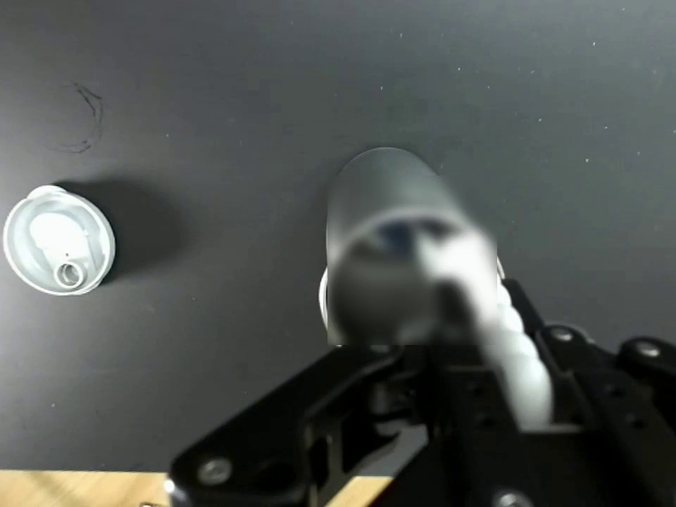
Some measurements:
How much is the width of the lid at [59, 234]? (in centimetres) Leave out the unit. 9
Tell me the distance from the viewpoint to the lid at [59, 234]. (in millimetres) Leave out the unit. 440
